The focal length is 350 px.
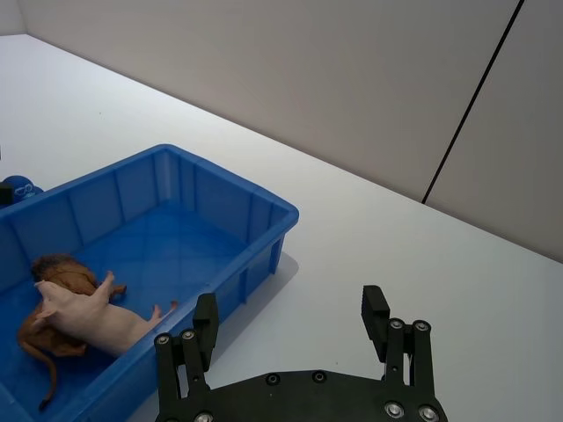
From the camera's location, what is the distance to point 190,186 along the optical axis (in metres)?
0.375

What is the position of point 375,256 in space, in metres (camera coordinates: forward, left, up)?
(0.387, -0.107, -0.050)

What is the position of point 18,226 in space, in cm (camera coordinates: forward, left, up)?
(27.1, 20.6, -1.2)

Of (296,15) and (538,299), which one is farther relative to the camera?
(296,15)

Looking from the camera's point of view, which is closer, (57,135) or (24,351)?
(24,351)

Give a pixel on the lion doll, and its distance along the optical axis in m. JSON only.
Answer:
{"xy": [55, 274], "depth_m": 0.263}

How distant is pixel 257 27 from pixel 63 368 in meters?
0.485

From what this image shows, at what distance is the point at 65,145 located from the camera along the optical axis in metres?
0.479

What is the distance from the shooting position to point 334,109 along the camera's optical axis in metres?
0.504

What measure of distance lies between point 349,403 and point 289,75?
0.493 m

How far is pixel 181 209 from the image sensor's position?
0.394 m

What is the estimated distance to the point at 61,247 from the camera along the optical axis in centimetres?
30.9

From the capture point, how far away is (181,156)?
361 mm

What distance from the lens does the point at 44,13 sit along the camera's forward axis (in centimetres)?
76.3

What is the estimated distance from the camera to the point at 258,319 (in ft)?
0.989

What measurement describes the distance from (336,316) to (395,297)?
0.230 ft

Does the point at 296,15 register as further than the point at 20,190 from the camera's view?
Yes

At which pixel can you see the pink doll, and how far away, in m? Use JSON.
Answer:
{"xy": [91, 320], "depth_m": 0.232}

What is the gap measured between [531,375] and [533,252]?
187 millimetres
